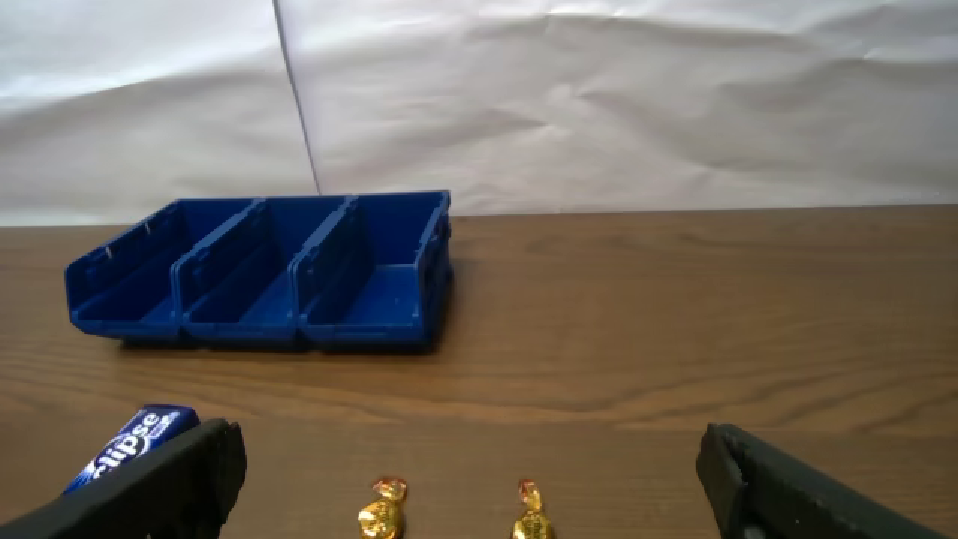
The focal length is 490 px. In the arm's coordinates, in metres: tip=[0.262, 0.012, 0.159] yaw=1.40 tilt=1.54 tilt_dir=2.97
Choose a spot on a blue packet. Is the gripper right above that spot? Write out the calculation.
Blue packet: at (160, 421)
Where the gripper would land: below the image
Offset right in the image ~ -0.220 m
Offset up in the image ~ 0.151 m
Image right, in the arm's axes = (cos(yaw), sin(yaw)) = (cos(1.40), sin(1.40)) = (0.170, 0.985)
Image up, in the arm's axes = (-sin(yaw), cos(yaw)) = (-0.985, 0.170)
Move = offset right * image right + offset up * image up = -0.220 * (0.170, 0.985) + 0.151 * (-0.985, 0.170) = (-0.186, -0.191) m
Goal = tip + move = (0.262, 0.012) + (-0.186, -0.191) = (0.076, -0.179) m
Distance to move = sqrt((-0.186)**2 + (-0.191)**2) = 0.267 m
Lined up (within 0.02 m)? 0.267 >= 0.02, so no
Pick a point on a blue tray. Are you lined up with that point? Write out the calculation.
Blue tray: at (318, 271)
Where the gripper would land: below the image
Offset right in the image ~ -0.142 m
Offset up in the image ~ 0.273 m
Image right, in the arm's axes = (cos(yaw), sin(yaw)) = (cos(1.40), sin(1.40)) = (0.170, 0.985)
Image up, in the arm's axes = (-sin(yaw), cos(yaw)) = (-0.985, 0.170)
Move = offset right * image right + offset up * image up = -0.142 * (0.170, 0.985) + 0.273 * (-0.985, 0.170) = (-0.293, -0.093) m
Goal = tip + move = (0.262, 0.012) + (-0.293, -0.093) = (-0.031, -0.081) m
Distance to move = sqrt((-0.293)**2 + (-0.093)**2) = 0.307 m
Lined up (within 0.02 m)? 0.307 >= 0.02, so no
